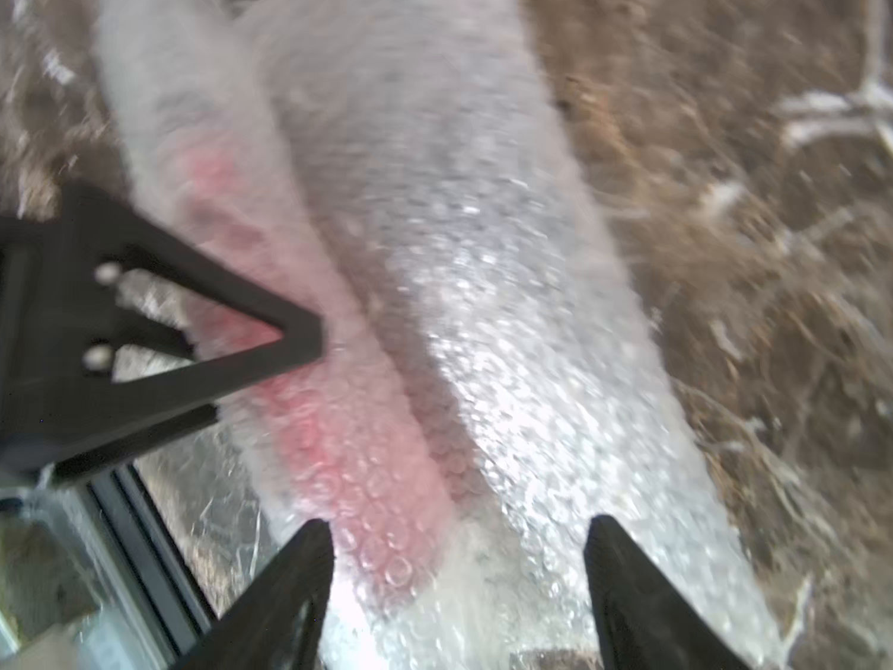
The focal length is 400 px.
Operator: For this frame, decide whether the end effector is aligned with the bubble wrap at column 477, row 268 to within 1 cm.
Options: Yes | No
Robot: No
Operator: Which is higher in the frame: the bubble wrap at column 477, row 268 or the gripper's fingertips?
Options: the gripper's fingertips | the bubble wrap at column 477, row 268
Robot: the bubble wrap at column 477, row 268
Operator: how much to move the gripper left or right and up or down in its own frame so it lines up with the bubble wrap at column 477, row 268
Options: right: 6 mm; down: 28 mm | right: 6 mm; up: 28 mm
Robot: right: 6 mm; up: 28 mm
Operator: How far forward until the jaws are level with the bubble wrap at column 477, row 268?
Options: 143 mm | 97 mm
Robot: 97 mm
